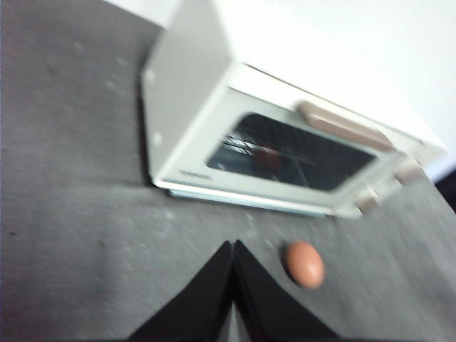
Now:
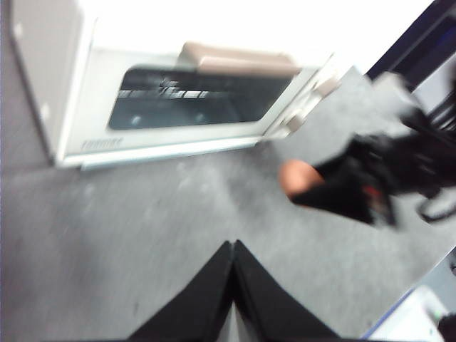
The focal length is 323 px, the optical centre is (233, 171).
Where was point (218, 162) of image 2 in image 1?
[284, 222]
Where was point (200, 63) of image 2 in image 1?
[311, 121]
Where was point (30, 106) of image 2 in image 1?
[138, 134]
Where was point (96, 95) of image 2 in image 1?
[209, 130]
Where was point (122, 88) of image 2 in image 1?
[233, 130]
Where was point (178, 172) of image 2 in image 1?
[248, 221]
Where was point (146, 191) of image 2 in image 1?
[215, 231]
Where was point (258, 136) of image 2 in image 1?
[326, 207]
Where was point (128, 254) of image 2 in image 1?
hidden
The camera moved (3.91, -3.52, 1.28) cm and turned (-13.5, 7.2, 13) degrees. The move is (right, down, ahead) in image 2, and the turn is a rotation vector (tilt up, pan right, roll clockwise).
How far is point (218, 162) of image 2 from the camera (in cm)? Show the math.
Match in image 1: (284, 222)
Lens distortion: small
Corrected for the turn = (284, 222) rotated by (13.5, -7.2, -13) degrees = (244, 138)
Parallax in x = 244 - 218 = 26 px
Pixels from centre = 244 - 233 = 11 px
Depth = (focal length × move right - pixels from centre × move ahead) / parallax = (323 × 3.91 - 11 × 1.28) / 26 = (1262.93 - 14.08) / 26 = 1248.85 / 26 = 48.0 cm
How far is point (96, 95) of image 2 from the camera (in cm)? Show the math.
Match in image 1: (209, 130)
Lens distortion: small
Corrected for the turn = (209, 130) rotated by (13.5, -7.2, -13) degrees = (147, 60)
Parallax in x = 147 - 96 = 51 px
Pixels from centre = 147 - 233 = -86 px
Depth = (focal length × move right - pixels from centre × move ahead) / parallax = (323 × 3.91 - (-86) × 1.28) / 51 = (1262.93 - (-110.08)) / 51 = 1373.01 / 51 = 26.9 cm
